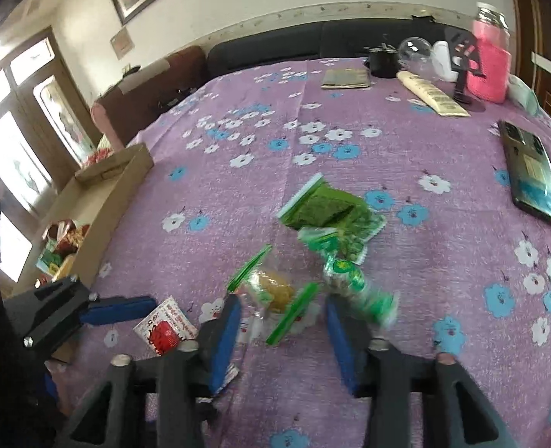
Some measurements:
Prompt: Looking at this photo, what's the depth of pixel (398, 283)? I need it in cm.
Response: Depth: 12.0 cm.

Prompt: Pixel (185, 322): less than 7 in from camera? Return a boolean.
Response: True

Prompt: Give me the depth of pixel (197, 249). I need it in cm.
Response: I'd estimate 18.0 cm.

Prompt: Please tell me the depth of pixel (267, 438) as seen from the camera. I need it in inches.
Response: Around 3.2 in.

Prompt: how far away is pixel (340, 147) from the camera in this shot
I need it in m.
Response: About 0.215 m from the camera.

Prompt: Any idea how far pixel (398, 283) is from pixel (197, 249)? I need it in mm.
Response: The distance is about 147 mm.

